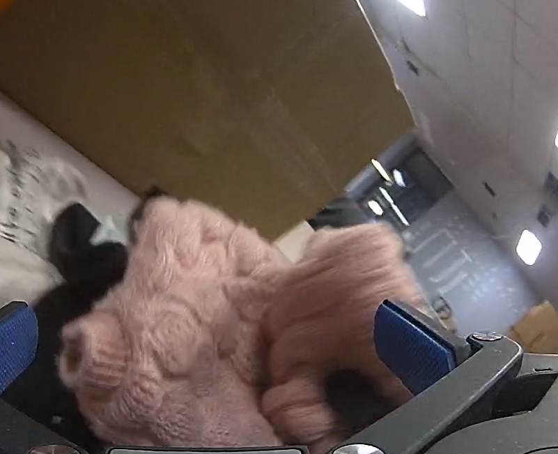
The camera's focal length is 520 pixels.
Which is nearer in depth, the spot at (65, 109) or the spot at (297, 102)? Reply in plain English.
For the spot at (65, 109) versus the spot at (297, 102), closer to the camera is the spot at (65, 109).
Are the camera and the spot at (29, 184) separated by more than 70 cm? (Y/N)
N
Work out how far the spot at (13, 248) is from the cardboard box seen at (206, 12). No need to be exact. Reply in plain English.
As the crow flies, the spot at (13, 248) to the cardboard box seen at (206, 12) is 26 cm.
